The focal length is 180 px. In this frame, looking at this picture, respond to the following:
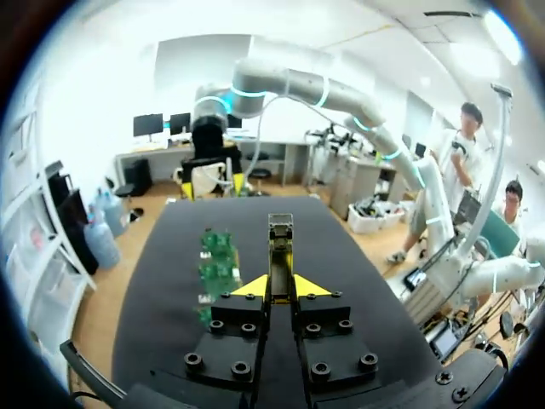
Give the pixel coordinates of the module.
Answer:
(280, 242)

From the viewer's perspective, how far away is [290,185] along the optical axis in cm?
291.2

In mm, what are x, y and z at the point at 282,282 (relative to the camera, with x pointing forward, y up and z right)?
(107, -46, 1)

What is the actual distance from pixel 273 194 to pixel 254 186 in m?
0.303

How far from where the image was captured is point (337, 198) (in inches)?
87.66

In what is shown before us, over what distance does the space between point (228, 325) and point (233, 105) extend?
1.590ft

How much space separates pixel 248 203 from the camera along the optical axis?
0.735 meters

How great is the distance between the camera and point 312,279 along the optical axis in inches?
16.62

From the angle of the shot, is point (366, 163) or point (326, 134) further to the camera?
point (326, 134)

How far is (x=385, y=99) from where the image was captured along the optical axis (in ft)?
9.115

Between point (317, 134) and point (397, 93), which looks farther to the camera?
point (397, 93)

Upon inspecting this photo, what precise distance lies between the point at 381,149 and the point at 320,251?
1.444 feet

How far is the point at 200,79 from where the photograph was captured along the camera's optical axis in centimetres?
204.9

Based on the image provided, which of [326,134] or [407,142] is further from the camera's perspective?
[407,142]

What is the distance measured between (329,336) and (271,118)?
9.636 feet

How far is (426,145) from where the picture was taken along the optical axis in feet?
11.573

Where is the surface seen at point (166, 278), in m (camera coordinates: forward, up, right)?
(0.358, -0.172, -0.282)

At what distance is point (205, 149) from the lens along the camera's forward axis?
34.4cm
